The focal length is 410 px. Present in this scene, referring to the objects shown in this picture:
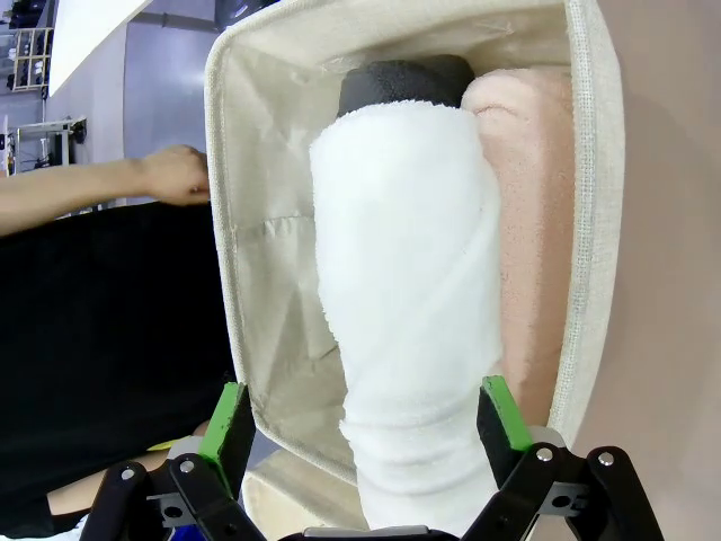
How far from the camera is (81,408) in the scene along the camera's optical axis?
39.2 centimetres

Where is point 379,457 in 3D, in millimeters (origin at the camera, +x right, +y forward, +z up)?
(8, 155, -73)

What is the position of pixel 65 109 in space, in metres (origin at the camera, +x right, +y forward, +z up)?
(-2.847, 2.997, 1.619)

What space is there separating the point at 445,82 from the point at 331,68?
85mm

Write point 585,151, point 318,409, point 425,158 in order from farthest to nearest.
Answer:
1. point 318,409
2. point 425,158
3. point 585,151

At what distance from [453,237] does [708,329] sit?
18.8cm

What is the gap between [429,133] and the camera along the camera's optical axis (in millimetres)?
142

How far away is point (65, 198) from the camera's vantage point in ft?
1.415

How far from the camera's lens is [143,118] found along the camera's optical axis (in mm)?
1969

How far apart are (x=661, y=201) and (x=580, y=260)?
13.0cm

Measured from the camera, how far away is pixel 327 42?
0.697 feet

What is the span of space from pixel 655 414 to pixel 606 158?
0.193 metres

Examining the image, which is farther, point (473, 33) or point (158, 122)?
point (158, 122)

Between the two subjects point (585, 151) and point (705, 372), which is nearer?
point (585, 151)

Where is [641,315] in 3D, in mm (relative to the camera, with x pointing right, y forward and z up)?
(175, 211, -24)

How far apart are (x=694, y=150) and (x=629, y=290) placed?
9.6 centimetres

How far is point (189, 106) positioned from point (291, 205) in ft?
5.641

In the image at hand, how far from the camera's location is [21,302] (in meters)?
0.365

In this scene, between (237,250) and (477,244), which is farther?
(237,250)

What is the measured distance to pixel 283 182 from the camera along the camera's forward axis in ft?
0.965

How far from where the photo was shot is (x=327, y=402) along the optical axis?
1.039 ft

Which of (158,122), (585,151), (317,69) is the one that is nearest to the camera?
(585,151)

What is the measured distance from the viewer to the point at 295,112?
283 mm
